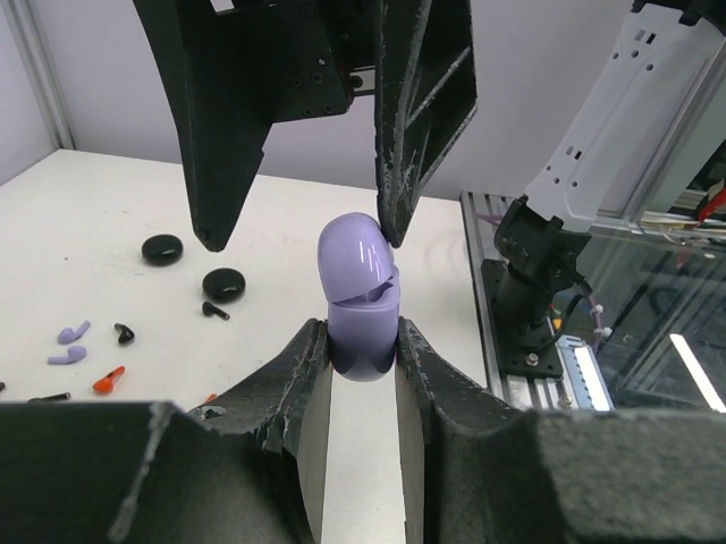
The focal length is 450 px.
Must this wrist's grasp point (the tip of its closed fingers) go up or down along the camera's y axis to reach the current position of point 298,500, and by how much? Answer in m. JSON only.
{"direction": "down", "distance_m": 0.023}

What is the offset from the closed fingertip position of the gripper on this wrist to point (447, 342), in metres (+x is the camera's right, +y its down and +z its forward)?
(0.095, 0.057, 0.355)

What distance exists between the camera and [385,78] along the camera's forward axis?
0.425 ft

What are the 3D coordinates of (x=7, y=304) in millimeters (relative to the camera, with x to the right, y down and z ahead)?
(-388, 30, 479)

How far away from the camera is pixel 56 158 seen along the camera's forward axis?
736 millimetres

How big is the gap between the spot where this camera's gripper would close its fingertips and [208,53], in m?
0.115

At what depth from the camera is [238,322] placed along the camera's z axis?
0.494m

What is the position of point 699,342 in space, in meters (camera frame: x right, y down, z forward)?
(0.420, 0.083, 0.550)

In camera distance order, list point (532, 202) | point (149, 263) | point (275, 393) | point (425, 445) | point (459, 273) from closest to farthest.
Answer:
1. point (425, 445)
2. point (275, 393)
3. point (532, 202)
4. point (149, 263)
5. point (459, 273)

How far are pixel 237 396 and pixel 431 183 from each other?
0.749m

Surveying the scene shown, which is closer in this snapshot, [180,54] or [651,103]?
[180,54]

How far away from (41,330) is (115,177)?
33.8 centimetres

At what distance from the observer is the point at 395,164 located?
13.2 cm

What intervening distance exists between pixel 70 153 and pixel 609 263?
0.897 meters

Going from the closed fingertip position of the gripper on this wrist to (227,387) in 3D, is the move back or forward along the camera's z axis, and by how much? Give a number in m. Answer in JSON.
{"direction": "forward", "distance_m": 0.279}

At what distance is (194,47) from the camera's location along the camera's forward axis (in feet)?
0.504

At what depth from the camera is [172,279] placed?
537 mm

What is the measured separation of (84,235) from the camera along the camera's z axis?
1.920 ft

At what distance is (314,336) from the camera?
124 mm

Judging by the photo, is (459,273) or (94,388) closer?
(94,388)

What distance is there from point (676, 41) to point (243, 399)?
0.433 metres

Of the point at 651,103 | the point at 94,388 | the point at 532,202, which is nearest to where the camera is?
the point at 651,103

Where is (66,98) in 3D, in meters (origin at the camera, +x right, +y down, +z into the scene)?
(-0.506, -0.304, 0.749)

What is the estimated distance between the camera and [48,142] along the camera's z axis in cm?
75.9

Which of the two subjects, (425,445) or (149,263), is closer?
(425,445)

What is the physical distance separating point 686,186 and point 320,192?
64.2 cm

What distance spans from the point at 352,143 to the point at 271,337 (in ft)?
1.344
